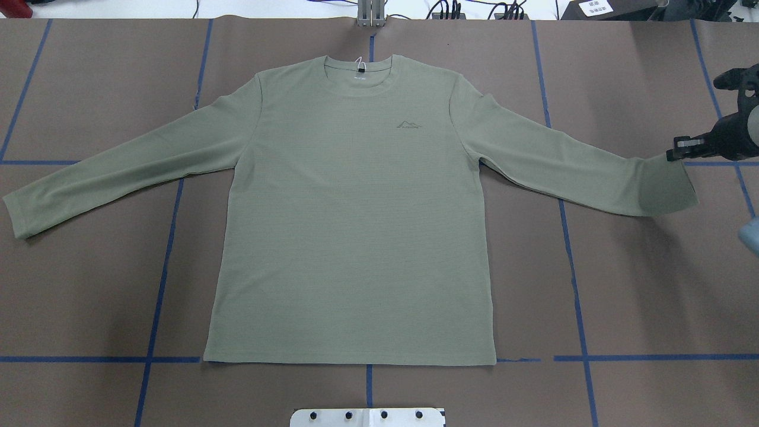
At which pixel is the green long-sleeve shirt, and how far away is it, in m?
(353, 229), 0.845 m
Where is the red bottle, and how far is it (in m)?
(11, 9), 1.118 m
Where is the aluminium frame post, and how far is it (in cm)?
(370, 13), 99.1 cm
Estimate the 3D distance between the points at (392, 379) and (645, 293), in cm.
51.6
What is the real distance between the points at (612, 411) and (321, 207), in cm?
65.7
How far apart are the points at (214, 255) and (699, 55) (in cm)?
122.3
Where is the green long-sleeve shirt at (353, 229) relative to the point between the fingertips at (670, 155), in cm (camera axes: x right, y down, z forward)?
-60.6, 14.4, 5.6
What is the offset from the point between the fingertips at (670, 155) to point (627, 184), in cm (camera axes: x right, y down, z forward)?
-2.7, 5.0, 9.3
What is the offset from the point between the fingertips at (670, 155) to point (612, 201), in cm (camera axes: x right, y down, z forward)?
-6.9, 8.6, 7.5
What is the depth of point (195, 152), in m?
0.886
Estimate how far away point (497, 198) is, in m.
0.871
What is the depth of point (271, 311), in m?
0.784
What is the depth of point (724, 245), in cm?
84.4
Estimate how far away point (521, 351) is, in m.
0.763
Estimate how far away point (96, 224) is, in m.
0.838
